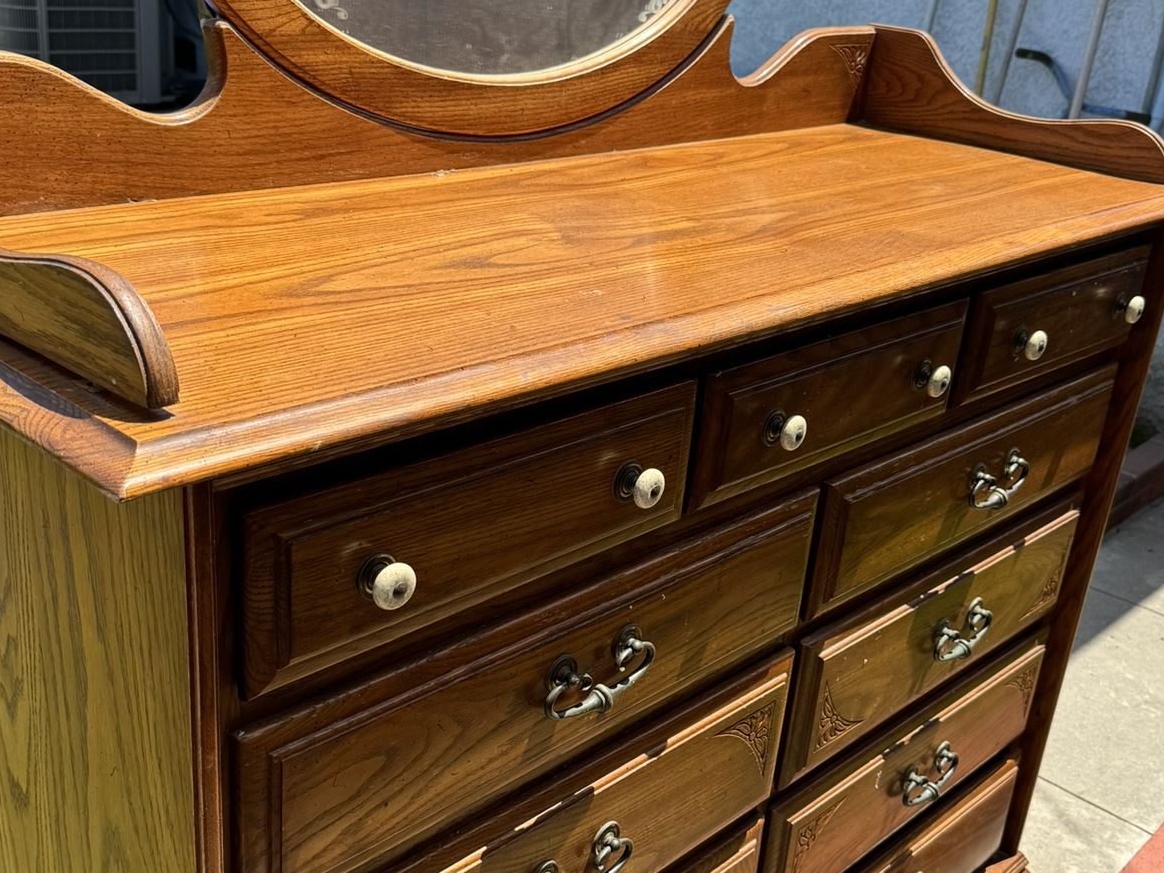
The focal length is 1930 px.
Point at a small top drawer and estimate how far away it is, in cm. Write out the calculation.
Position in the image: (454, 530)
Endpoints: (243, 618), (689, 434)
Apparent size = √((689 - 243)² + (618 - 434)²) = 482 px
Real size ≈ 35.5 cm
Depth = focal length · real size / apparent size = 1930 · 35.5 / 482 = 142.1 cm
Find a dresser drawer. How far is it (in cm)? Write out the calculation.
Position in the image: (504, 707)
Endpoints: (239, 845), (810, 528)
Apparent size = √((810 - 239)² + (845 - 528)²) = 653 px
Real size ≈ 51.9 cm
Depth = focal length · real size / apparent size = 1930 · 51.9 / 653 = 153.4 cm
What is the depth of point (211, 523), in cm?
128.2
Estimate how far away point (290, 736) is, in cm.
139.2
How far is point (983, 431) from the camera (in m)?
2.053
